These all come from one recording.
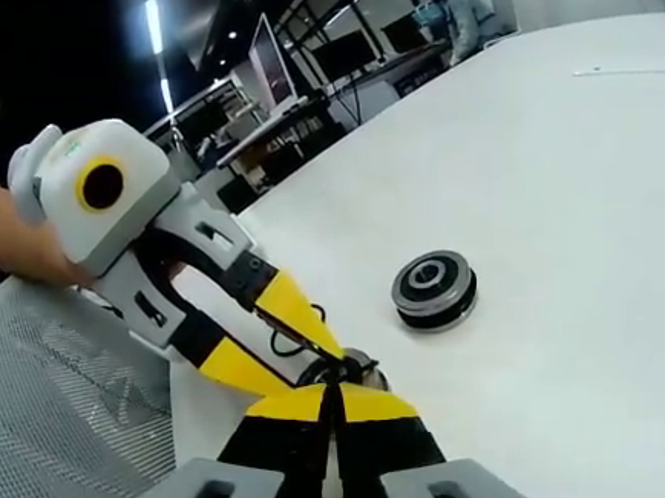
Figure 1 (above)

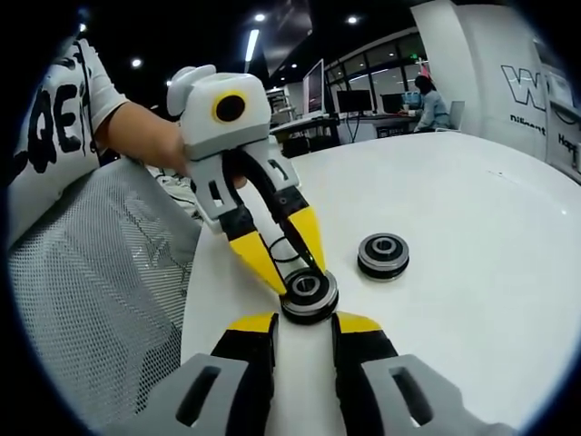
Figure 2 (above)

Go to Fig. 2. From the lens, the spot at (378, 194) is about 25.8 cm away.
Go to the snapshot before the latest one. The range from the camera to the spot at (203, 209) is 16.7 cm.
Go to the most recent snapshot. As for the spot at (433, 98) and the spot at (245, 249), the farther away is the spot at (433, 98).
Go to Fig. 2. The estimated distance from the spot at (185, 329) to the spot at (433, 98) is 231.6 cm.
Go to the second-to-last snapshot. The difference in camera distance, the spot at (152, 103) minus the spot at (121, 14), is 185.7 cm.
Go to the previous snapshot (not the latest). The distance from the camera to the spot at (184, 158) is 367.3 cm.
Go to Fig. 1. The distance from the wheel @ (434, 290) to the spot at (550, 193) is 11.1 cm.
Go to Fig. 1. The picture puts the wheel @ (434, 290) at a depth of 14.5 cm.
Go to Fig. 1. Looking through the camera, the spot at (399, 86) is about 189.8 cm away.
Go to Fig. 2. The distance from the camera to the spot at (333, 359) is 9.3 cm.
